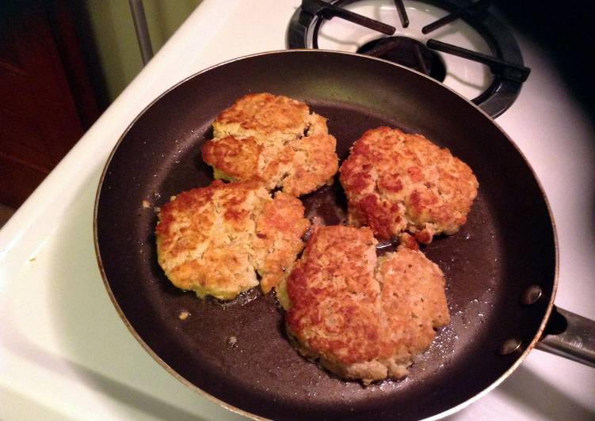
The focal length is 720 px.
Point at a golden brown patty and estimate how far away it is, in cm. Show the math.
Pixel: (363, 303)
Endpoints: (288, 278), (434, 331)
Size in the image = √((434 - 288)² + (331 - 278)²) = 155 px
True size ≈ 9.5 cm
Distance from the camera = focal length × true size / size in the image = 720 × 9.5 / 155 = 44.1 cm
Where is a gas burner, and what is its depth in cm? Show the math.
Pixel: (406, 54)
Endpoints: (364, 43), (445, 69)
Size in the image = √((445 - 364)² + (69 - 43)²) = 85 px
True size ≈ 6.8 cm
Distance from the camera = focal length × true size / size in the image = 720 × 6.8 / 85 = 57.6 cm
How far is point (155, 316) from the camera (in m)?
0.446
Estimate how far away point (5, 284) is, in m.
0.440
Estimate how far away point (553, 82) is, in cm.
56.6
